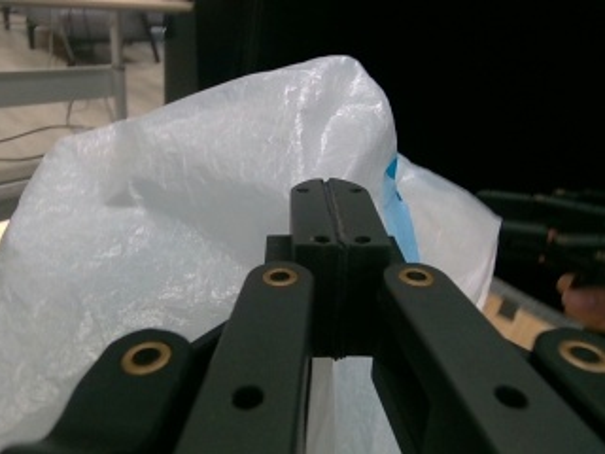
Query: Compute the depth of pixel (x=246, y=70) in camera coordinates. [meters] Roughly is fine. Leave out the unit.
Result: 1.6
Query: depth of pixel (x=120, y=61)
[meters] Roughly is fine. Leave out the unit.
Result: 1.9
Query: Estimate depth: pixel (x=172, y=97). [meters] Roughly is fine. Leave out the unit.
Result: 2.1
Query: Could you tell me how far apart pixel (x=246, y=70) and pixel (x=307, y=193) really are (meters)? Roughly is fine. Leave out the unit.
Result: 1.6
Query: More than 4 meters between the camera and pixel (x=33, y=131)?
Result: nope
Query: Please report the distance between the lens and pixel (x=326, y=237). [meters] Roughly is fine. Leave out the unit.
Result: 0.1
